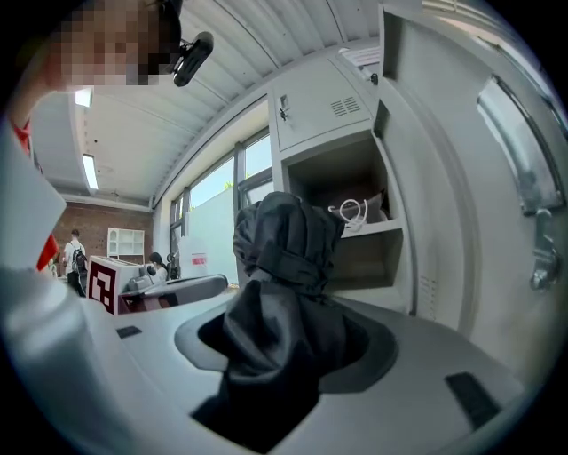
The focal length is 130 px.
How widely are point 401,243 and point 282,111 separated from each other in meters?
0.484

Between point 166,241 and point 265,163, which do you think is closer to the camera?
point 265,163

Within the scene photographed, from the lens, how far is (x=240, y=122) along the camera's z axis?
127.3 centimetres

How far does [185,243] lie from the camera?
3.323ft

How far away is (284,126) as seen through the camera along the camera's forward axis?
35.2 centimetres

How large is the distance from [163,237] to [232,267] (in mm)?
2378

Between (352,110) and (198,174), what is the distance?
2.578 metres

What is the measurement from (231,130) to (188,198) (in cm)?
171.7

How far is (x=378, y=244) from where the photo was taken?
542 mm

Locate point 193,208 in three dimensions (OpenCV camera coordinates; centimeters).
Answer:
(-165.1, -33.3, 215.3)

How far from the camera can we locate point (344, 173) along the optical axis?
1.515ft

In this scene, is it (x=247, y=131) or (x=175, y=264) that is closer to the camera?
(x=247, y=131)

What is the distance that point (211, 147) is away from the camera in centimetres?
154.7

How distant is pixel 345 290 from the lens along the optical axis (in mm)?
451

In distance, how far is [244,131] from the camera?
1.412 meters

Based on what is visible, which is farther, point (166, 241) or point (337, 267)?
point (166, 241)

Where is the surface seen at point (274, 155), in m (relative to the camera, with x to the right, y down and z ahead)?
(-0.029, -0.203, 0.357)
